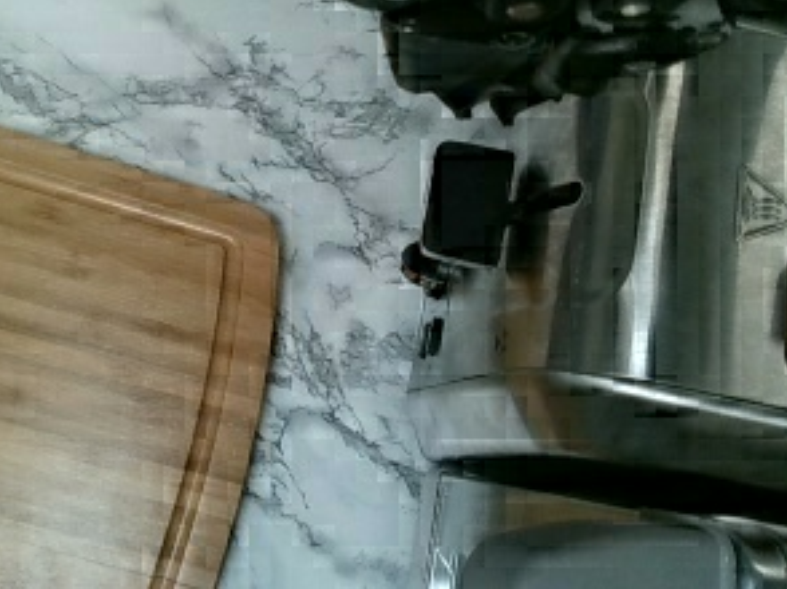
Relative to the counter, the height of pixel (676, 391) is 0.18 meters.
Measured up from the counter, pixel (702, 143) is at 0.19 meters.
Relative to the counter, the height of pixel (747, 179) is 0.19 meters.
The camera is 0.39 meters above the counter.
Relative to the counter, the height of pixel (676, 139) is 0.19 meters.
